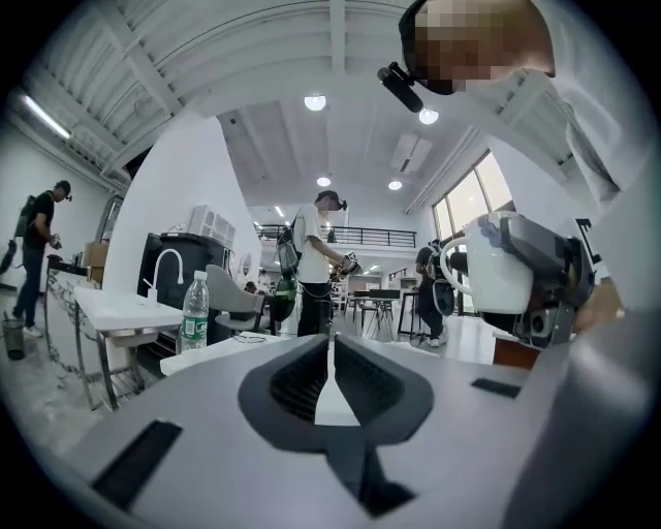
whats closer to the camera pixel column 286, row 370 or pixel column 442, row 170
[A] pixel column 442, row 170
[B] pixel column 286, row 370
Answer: [B]
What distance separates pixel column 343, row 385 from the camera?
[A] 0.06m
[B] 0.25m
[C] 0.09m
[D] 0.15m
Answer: [C]
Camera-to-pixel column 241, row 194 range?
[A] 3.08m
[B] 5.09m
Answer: [A]
